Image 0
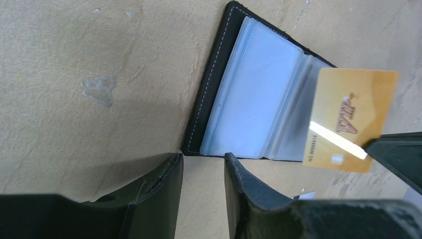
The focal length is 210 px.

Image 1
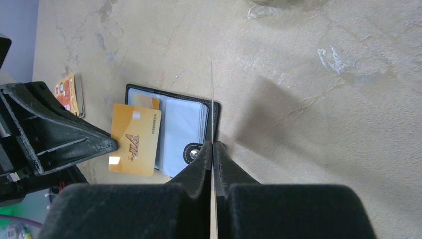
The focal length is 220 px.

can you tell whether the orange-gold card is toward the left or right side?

Left.

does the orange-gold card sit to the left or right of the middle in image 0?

Right.

